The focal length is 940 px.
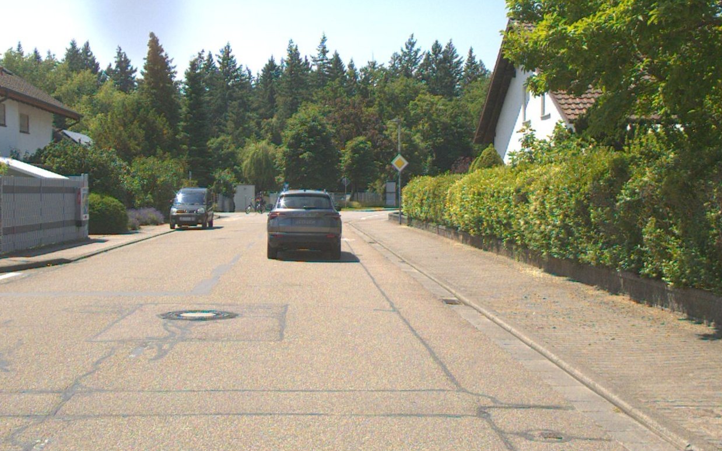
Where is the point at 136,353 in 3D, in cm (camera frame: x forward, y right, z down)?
(886, -213, 116)

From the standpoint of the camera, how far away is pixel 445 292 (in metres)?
15.2

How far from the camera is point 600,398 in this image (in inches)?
292

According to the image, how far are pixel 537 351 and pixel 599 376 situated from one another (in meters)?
1.47

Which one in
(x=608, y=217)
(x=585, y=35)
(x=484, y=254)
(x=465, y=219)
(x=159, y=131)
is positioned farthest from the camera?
(x=159, y=131)

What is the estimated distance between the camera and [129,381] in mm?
7514

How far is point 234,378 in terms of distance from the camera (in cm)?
771

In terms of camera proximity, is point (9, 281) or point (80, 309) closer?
point (80, 309)

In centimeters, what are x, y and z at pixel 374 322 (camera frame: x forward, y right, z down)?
(1133, 16, 111)

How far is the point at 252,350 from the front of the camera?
9.01 metres

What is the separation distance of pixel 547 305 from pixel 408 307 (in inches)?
74.2

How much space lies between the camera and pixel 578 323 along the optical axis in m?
11.3

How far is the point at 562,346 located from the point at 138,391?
4421mm

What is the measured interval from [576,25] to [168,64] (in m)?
57.5

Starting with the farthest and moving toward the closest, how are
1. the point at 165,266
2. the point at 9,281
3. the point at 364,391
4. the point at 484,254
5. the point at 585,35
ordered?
the point at 484,254
the point at 165,266
the point at 9,281
the point at 585,35
the point at 364,391

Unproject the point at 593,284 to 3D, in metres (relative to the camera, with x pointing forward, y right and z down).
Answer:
(15.42, 3.73, 0.90)

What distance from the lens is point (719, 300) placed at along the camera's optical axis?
35.9 ft

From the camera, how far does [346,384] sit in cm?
766

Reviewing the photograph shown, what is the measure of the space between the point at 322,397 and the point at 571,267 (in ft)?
34.5

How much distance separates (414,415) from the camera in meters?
6.57

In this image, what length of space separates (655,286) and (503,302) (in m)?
2.01

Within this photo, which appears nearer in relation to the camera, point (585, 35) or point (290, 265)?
point (585, 35)

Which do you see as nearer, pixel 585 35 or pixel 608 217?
pixel 585 35
